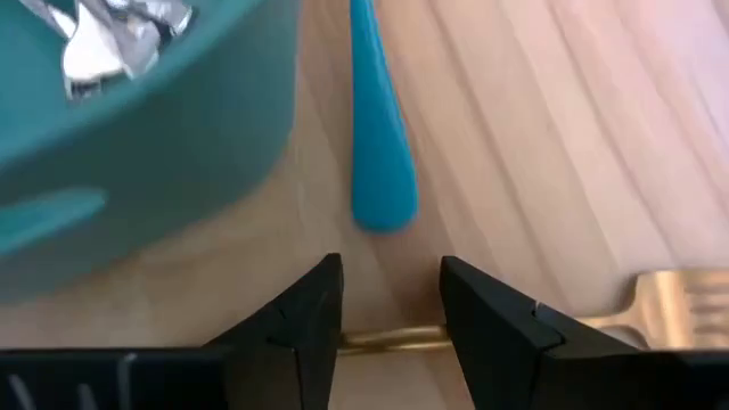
Operator: left shift needed to align gripper with the gold fork at x=669, y=302?
Robot: No.
Operator: What would it take, sideways and vertically, for the arm to point at the blue-handled utensil at x=376, y=148? Answer in millimetres. Just the number. Use signs: + is right and down.
Robot: (-6, -34)
Operator: How far is the gold fork at x=669, y=302 from where the picture was taken? Answer in millimetres. Just the number.
Robot: 104
Operator: How far past the fingertips, in the pointing direction, is the blue-handled utensil at x=376, y=148? Answer in millimetres. Just the number.
Robot: 12
